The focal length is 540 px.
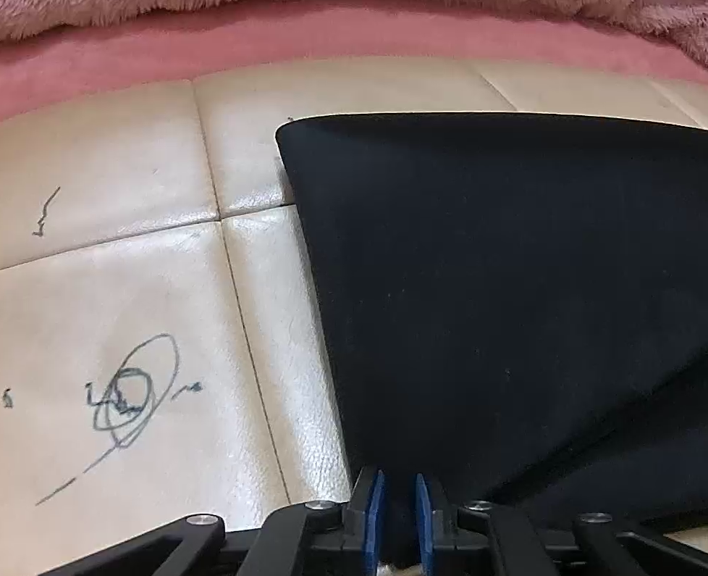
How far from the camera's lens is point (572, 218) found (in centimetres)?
22.9

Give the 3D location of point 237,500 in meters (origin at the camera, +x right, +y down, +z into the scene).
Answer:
(-0.038, 0.066, 0.156)

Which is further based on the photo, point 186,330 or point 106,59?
point 106,59

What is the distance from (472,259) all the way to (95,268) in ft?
0.527

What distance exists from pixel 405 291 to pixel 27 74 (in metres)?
0.372

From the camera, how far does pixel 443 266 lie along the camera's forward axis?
20.4cm

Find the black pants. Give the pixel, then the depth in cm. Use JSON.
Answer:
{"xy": [578, 306], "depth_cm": 19.7}

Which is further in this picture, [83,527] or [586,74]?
[586,74]

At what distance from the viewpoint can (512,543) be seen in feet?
0.263

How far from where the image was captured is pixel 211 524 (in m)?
0.087

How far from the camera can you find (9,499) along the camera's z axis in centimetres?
14.4

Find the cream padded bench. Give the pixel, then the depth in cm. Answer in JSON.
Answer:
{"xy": [35, 321], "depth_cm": 19.2}

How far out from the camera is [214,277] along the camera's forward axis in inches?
8.63

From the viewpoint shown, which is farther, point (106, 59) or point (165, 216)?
point (106, 59)

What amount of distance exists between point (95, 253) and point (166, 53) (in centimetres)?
22.3

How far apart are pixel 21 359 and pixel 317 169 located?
15.0 cm

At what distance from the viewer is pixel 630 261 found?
0.215 meters

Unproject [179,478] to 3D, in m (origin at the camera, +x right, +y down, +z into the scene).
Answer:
(-0.058, 0.060, 0.159)

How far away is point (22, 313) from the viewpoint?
0.634 ft
